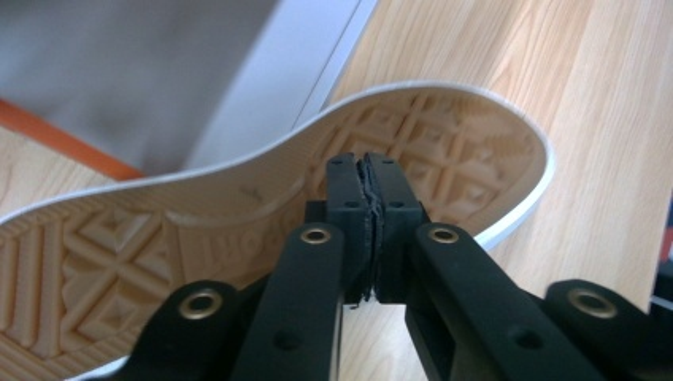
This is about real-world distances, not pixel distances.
The Euclidean distance from the spot at 276,89 to the spot at 576,138 measures 0.190m.
The distance of the spot at 173,88 from the spot at 538,283 is about 0.237m.
The camera sees the spot at 276,89 at a depth of 0.204m.
Subtracting the depth of the spot at 443,294 from that of the spot at 399,338 gives 0.117m.
In camera coordinates, the spot at 538,283 has a depth of 0.194m.
From the lens, the spot at 618,288 is about 0.196m away.
